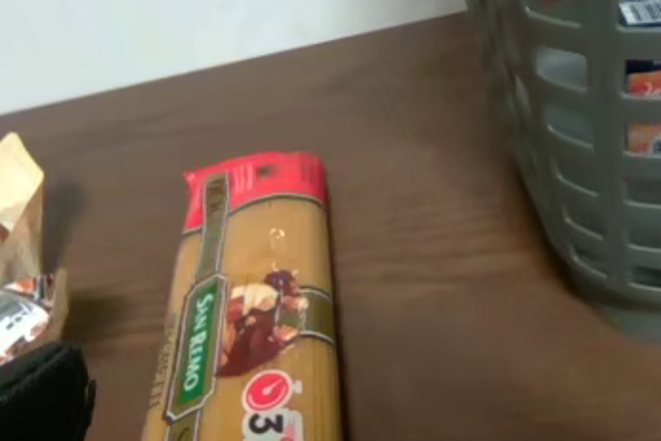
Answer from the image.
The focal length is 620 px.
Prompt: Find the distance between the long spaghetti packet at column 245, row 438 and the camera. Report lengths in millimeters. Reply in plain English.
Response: I'd estimate 231 mm.

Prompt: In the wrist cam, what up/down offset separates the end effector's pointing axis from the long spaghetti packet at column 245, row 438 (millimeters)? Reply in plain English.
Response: 123 mm down in the tool frame.

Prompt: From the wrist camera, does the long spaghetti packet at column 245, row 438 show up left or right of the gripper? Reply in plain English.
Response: Left.

